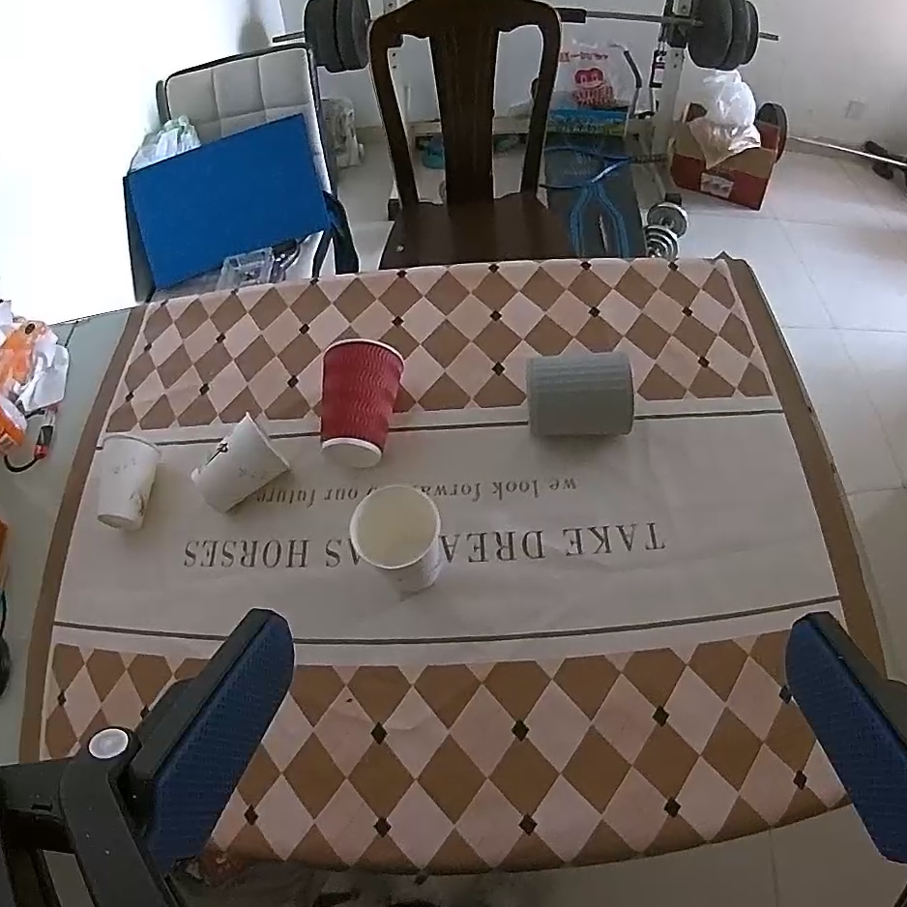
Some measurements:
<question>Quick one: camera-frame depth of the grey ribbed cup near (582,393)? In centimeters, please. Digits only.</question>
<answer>56.9</answer>
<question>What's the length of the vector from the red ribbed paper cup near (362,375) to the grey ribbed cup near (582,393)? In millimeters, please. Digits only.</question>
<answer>218</answer>
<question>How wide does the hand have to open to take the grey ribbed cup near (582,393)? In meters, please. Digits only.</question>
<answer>0.101</answer>
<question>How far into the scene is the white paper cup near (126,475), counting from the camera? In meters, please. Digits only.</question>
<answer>0.524</answer>
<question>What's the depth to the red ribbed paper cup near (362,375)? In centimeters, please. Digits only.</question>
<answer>57.4</answer>
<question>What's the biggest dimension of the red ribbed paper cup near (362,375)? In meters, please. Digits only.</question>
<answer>0.127</answer>
